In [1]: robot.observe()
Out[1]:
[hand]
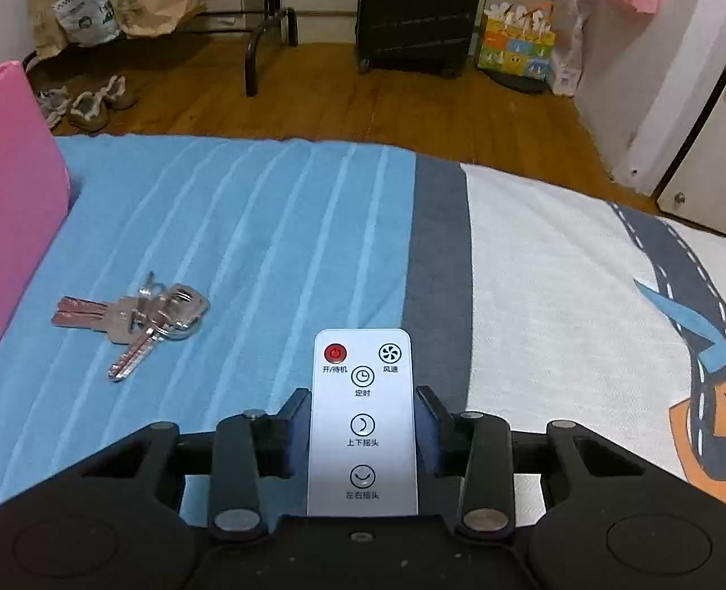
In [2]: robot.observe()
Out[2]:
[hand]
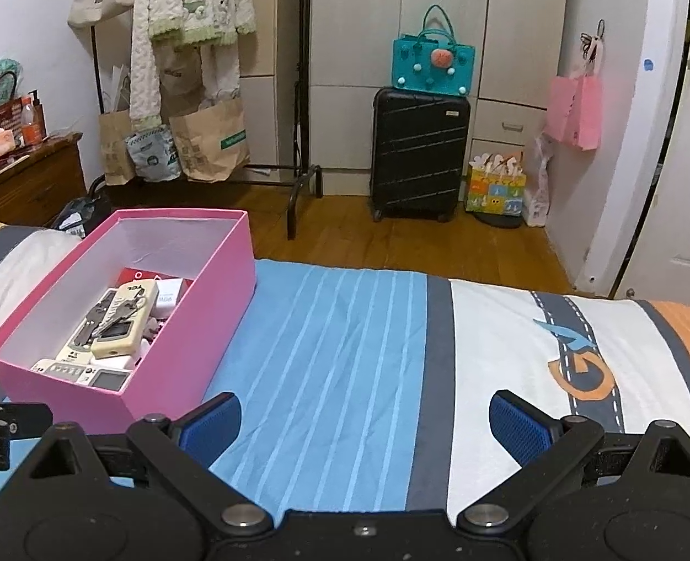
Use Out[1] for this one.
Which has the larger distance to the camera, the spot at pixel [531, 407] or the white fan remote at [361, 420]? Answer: The spot at pixel [531, 407]
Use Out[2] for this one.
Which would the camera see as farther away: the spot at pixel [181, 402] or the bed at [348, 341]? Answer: The bed at [348, 341]
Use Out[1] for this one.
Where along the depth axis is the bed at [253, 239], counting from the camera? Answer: Approx. 23.1 centimetres
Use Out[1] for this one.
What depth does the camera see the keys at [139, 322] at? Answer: Approx. 19.0 centimetres
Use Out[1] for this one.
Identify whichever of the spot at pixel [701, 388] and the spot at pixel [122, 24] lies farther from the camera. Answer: The spot at pixel [122, 24]
